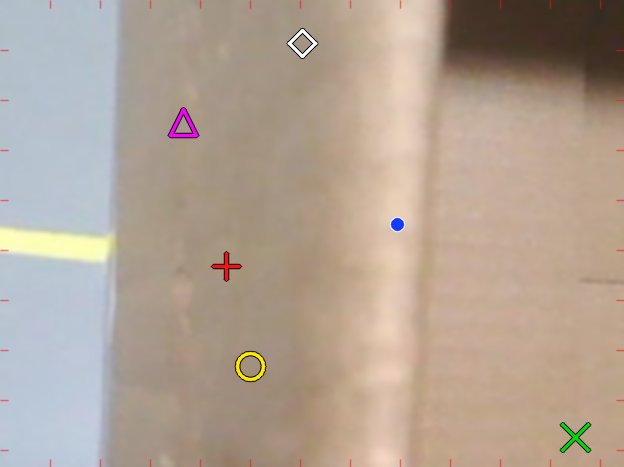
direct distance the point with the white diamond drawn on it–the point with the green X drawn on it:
10.7 inches
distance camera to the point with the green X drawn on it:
13.6 inches
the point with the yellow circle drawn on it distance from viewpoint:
4.1 inches
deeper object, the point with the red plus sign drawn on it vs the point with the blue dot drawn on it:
the point with the red plus sign drawn on it
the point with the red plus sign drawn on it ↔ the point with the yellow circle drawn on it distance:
0.6 inches
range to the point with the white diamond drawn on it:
3.8 inches
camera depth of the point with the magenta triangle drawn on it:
5.7 inches
